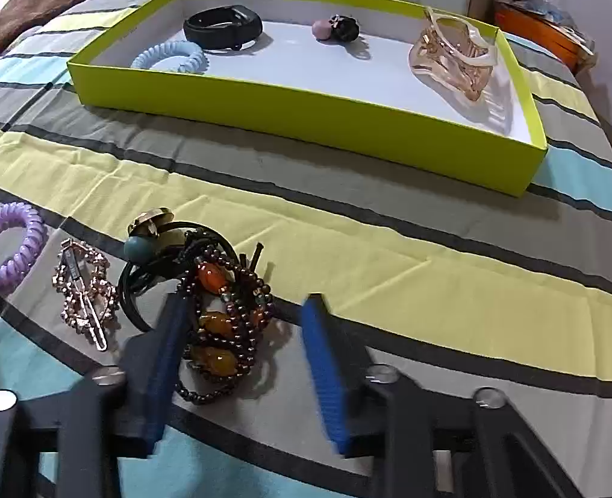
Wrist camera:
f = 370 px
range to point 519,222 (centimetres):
16.2
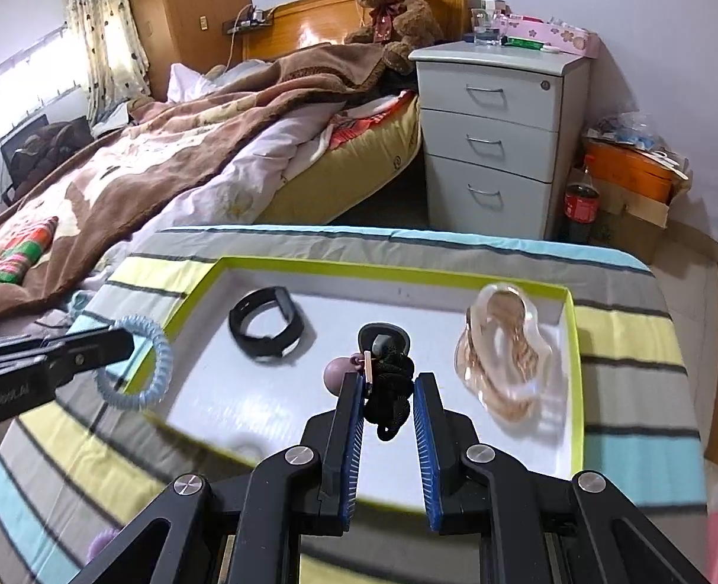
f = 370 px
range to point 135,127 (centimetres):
135.1
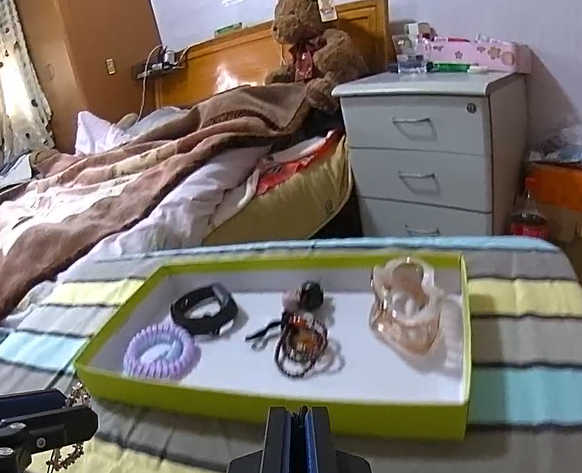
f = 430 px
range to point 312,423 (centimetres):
10.2
